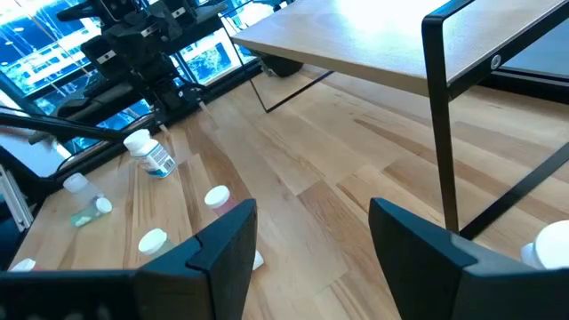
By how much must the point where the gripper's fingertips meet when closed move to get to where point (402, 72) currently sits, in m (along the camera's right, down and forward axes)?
(0.055, -0.070, 0.058)

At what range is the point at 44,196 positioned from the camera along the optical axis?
2.153ft

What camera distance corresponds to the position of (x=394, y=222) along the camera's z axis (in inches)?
3.36

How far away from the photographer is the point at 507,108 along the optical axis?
0.326 metres

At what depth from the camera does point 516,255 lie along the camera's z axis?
209 mm

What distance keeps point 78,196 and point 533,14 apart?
0.737m

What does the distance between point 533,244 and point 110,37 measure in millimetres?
558

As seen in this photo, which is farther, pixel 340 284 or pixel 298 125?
pixel 298 125

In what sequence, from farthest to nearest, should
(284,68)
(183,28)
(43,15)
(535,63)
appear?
(43,15) → (284,68) → (183,28) → (535,63)

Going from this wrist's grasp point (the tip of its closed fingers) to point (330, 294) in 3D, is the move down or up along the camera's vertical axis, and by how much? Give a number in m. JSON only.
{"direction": "down", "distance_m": 0.094}

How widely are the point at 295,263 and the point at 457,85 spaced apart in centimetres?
20.5

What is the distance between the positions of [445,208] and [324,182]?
0.162m

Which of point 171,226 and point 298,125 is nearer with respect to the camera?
point 171,226

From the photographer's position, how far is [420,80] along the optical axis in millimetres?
157

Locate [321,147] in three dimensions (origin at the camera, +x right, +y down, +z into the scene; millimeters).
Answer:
(43, -19, 402)

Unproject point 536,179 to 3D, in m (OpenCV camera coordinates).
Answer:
(0.215, 0.016, 0.248)

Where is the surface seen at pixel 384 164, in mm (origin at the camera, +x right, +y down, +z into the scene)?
(109, 4, 332)

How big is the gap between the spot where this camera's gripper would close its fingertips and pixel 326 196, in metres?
0.221

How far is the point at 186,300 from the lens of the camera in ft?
0.159

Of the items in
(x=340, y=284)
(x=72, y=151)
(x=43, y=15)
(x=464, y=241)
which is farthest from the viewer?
(x=43, y=15)

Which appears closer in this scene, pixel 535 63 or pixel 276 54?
pixel 276 54

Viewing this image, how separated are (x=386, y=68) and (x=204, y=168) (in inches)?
14.63

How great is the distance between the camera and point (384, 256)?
0.303 ft

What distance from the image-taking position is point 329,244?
277mm

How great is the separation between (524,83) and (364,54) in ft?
0.830

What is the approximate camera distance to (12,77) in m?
2.292

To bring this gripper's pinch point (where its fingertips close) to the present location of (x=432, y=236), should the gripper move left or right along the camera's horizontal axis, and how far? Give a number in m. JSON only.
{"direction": "right", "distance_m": 0.025}
